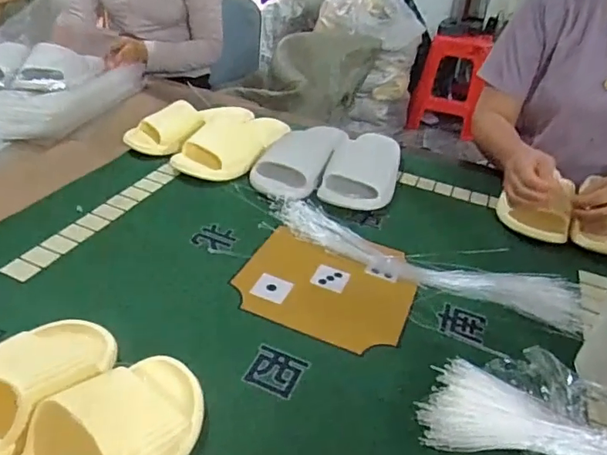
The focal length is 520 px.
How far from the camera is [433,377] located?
1.771ft

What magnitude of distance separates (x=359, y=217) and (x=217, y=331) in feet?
1.075

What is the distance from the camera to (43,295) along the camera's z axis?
1.934 ft

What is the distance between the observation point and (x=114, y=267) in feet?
2.108

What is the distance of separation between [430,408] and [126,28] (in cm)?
131.1

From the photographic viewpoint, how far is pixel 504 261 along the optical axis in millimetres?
764

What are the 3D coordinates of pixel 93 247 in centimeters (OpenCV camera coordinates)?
(-27.2, 2.7, 66.8)

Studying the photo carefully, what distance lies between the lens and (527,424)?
48.0 centimetres

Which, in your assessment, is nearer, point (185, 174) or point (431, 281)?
point (431, 281)

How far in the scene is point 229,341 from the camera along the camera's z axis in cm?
57.1

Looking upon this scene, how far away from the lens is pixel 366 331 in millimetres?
600

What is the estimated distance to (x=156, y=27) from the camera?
1.427m

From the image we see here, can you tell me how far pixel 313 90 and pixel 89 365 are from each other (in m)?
1.145

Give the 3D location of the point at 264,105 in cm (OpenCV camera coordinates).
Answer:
(-9.3, -29.3, 124.0)

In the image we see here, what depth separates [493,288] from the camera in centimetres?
68.7

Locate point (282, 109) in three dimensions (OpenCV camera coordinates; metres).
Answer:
(-0.049, -0.277, 1.219)

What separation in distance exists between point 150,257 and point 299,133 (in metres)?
0.383

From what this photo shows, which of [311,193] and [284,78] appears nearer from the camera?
[311,193]

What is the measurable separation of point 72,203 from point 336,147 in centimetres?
42.7

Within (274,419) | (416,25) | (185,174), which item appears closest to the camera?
(274,419)

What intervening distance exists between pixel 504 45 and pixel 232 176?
2.046ft

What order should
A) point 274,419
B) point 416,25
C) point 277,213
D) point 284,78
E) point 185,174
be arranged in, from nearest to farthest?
point 274,419 → point 277,213 → point 185,174 → point 284,78 → point 416,25

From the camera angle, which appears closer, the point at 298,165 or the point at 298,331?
the point at 298,331
